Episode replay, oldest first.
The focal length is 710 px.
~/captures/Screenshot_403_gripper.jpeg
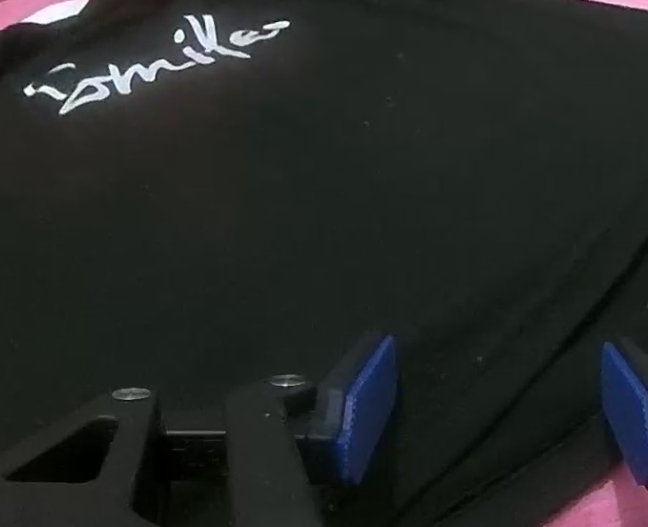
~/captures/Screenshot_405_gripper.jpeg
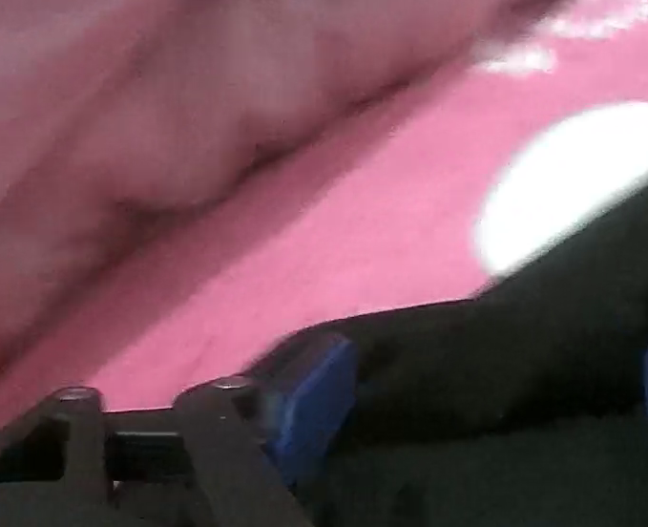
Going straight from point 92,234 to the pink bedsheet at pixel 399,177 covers 16.2 centimetres.
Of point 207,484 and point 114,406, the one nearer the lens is point 207,484.
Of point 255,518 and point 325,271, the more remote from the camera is point 325,271.
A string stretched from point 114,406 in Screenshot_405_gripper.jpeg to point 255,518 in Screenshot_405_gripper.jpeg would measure 22.1 centimetres.
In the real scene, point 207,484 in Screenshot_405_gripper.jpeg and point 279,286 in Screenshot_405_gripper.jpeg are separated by 21.2 centimetres, point to point.
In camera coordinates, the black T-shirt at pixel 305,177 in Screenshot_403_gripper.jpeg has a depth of 25.8 centimetres.
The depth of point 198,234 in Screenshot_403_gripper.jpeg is 23.8 centimetres.
